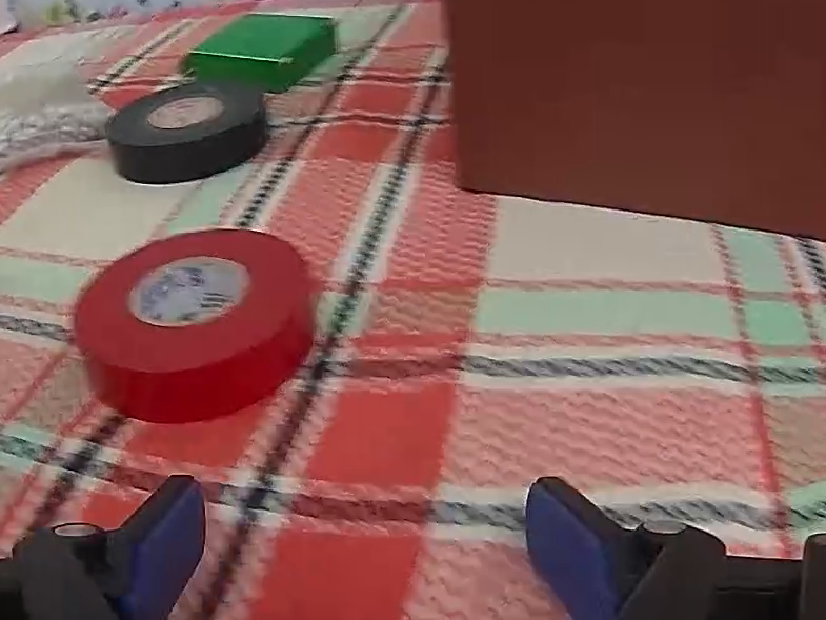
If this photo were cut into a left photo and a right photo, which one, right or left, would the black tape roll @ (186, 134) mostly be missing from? Right
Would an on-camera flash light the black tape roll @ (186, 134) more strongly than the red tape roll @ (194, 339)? No
